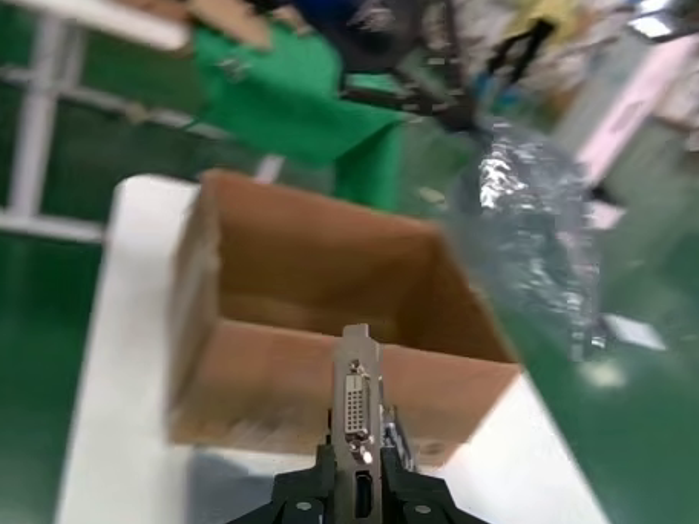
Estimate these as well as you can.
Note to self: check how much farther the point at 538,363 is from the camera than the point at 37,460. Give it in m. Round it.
1.1

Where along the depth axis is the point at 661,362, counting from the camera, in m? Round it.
2.8

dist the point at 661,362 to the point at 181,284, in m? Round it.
2.7

